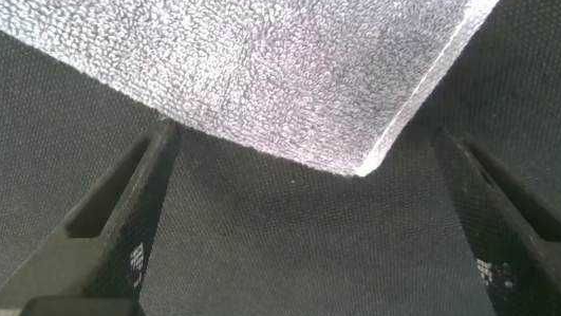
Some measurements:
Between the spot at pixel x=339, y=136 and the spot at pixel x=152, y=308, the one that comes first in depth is the spot at pixel x=339, y=136.
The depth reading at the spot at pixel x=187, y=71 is 11.2 cm.
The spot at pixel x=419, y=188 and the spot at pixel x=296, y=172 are 5.4 cm apart.
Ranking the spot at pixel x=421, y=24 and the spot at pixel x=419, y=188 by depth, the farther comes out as the spot at pixel x=419, y=188.
